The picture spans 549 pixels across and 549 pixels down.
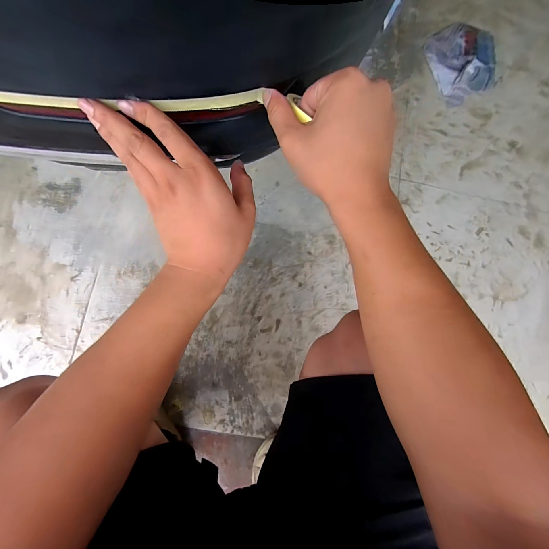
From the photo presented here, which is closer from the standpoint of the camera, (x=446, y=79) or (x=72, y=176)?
(x=72, y=176)

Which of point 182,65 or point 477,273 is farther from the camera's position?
point 477,273

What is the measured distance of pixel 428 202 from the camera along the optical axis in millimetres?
791

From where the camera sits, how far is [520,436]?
0.162 meters

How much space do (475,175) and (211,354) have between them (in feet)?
3.123

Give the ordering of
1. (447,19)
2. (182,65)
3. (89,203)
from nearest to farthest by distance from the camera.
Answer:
1. (182,65)
2. (89,203)
3. (447,19)

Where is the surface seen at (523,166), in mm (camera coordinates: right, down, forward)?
(792, -344, 818)

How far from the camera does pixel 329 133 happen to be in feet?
0.642

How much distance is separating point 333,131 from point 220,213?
109 millimetres

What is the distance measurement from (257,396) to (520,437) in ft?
1.887

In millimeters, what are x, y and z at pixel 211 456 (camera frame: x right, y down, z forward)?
(-152, 438, 619)

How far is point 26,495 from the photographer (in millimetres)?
151

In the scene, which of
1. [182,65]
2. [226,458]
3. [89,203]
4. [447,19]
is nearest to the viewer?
[182,65]

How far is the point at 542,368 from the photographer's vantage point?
71.5 centimetres

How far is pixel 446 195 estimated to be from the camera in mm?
793

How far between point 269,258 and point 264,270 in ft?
0.124

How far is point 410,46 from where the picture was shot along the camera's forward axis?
34.17 inches

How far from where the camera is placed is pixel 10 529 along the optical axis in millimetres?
145

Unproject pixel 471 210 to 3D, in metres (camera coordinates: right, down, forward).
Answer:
(0.604, -0.197, 0.789)

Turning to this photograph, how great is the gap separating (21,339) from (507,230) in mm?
1371

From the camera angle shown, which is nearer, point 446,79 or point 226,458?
point 226,458

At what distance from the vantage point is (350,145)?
194 mm

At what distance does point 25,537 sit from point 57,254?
2.251 feet
